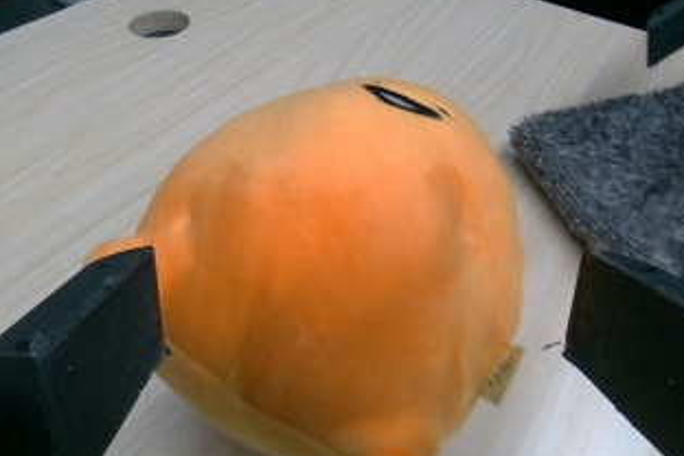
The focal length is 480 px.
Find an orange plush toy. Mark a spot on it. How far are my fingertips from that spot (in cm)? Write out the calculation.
Where the fingertips would meet: at (362, 268), depth: about 11.4 cm
Orange plush toy: at (340, 281), depth: about 11.3 cm
Ahead = object depth - fingertip depth = 11.3 - 11.4 = -0.1 cm
Right of the fingertips: about -0.5 cm
Down from the fingertips: about 0.3 cm
Distance = sqrt(ahead^2 + right^2 + down^2) = sqrt((-0.1)^2 + (-0.5)^2 + 0.3^2) = 0.6 cm
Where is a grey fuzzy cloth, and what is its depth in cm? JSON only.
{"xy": [671, 183], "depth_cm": 22.7}
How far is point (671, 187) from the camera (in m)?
0.225
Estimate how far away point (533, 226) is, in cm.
25.8
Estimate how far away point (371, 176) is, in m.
0.123
